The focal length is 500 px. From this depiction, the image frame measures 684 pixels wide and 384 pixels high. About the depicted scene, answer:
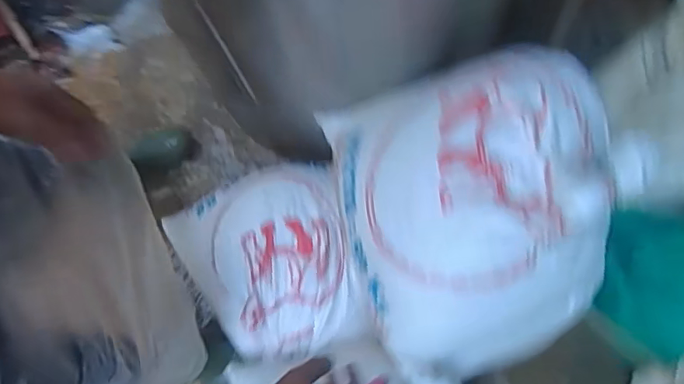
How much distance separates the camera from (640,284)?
3.408ft

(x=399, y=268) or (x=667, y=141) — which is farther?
(x=667, y=141)

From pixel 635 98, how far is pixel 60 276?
1214mm

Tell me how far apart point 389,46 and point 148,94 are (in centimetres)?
69.0

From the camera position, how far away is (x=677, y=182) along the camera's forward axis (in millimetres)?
1057

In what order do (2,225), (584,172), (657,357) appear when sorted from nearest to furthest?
1. (2,225)
2. (584,172)
3. (657,357)

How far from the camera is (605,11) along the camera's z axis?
3.741 ft

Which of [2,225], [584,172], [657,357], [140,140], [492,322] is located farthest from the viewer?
[140,140]

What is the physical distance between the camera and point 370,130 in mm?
873

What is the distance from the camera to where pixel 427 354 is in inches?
32.93

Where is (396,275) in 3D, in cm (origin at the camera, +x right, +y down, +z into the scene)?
(8.4, 13.0, 76.9)

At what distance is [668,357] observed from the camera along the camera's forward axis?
997mm

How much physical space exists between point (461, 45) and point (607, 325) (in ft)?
2.330

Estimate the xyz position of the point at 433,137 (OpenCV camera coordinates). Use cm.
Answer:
(14.6, -8.5, 79.3)

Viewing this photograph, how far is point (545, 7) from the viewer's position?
109.9cm

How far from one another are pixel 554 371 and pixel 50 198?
3.494ft

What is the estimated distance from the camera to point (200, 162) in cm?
133.4

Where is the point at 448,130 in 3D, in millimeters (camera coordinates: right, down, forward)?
(168, -97, 783)

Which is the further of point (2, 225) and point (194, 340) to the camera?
point (194, 340)

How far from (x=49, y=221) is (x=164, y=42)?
824mm

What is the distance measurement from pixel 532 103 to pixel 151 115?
1.040m

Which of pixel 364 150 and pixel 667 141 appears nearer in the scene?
pixel 364 150

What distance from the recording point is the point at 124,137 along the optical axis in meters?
1.320
